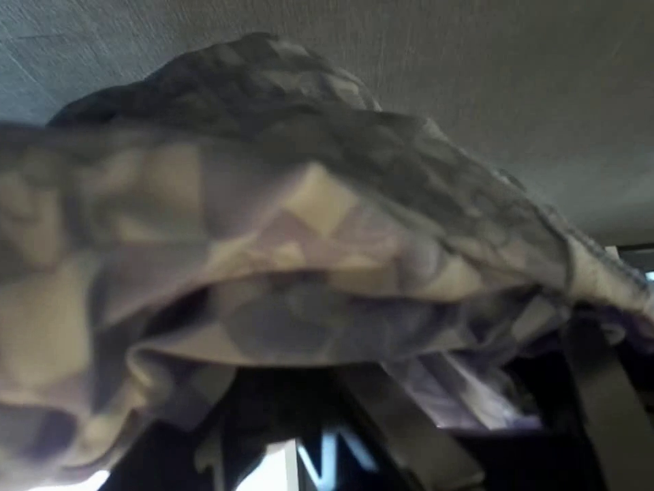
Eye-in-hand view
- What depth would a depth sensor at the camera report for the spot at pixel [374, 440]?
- 0.08 meters.
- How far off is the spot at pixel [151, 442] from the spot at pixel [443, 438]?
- 0.05 meters.
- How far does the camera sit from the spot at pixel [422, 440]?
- 0.08 meters.
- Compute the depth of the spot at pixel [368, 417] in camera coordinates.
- 0.09 meters.
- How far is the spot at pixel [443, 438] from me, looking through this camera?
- 0.08 meters.
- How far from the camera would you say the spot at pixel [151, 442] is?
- 0.09 meters.
